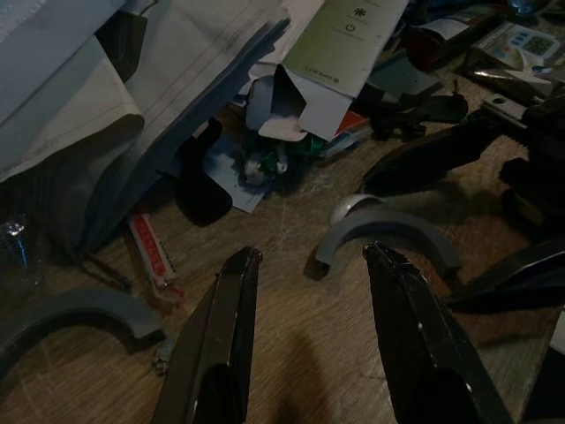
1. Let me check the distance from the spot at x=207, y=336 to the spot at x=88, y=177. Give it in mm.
About 97 millimeters apart.
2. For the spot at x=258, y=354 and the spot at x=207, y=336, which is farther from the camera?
The spot at x=258, y=354.
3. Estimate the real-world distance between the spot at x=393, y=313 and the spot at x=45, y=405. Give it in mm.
126 millimeters
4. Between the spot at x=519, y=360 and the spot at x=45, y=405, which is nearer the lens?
The spot at x=45, y=405 is closer to the camera.
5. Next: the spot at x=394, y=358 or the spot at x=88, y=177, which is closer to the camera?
The spot at x=394, y=358 is closer to the camera.
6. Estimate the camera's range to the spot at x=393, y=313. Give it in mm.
I'd estimate 86 millimeters.
